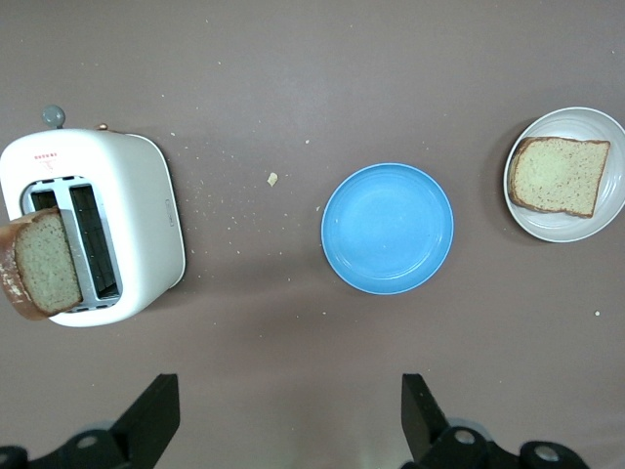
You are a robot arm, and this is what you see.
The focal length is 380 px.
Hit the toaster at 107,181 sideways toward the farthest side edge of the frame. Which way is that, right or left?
right
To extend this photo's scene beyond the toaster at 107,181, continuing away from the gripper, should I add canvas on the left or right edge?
left
